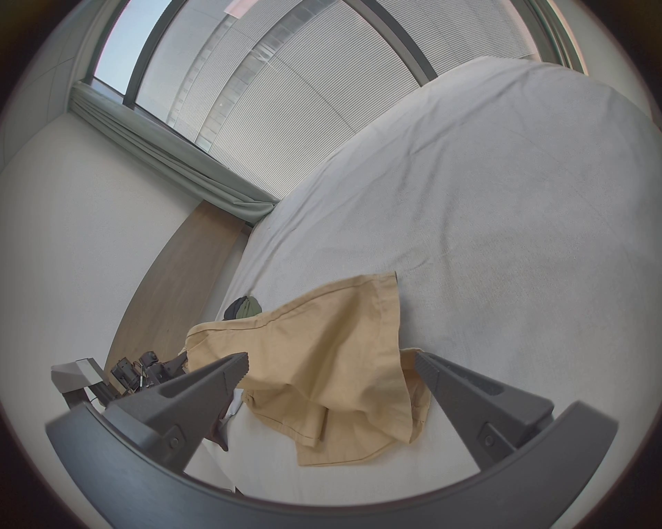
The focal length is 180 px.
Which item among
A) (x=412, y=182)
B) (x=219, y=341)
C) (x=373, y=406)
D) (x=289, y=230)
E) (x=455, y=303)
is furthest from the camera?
(x=289, y=230)

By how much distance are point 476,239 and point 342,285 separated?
0.183m

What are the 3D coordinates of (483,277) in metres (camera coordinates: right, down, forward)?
(0.170, 0.014, 0.160)

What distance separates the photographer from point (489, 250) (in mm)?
166

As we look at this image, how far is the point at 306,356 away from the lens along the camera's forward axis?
0.617 feet

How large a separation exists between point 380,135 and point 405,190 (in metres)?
0.438

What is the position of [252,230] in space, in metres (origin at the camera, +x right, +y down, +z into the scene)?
(-0.614, -0.273, 1.324)

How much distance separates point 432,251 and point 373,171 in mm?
348

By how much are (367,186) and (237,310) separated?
0.583 meters

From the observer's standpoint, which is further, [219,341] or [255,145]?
[255,145]

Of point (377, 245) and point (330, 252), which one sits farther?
point (330, 252)

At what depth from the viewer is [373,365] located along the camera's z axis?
0.463 feet

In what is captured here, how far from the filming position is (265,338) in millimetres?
236

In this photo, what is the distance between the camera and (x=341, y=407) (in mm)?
148

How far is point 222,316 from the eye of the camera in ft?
2.581

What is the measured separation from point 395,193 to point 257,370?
1.301 ft

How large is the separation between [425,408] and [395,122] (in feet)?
2.771

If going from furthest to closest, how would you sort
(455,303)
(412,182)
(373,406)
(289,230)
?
1. (289,230)
2. (412,182)
3. (455,303)
4. (373,406)

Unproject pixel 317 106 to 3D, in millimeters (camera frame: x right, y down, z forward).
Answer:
(-77, -969, 869)

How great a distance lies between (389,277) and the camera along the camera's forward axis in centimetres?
20.1

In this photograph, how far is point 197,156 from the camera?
35.65 inches

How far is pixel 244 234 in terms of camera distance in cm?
141.2

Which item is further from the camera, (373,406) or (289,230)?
(289,230)
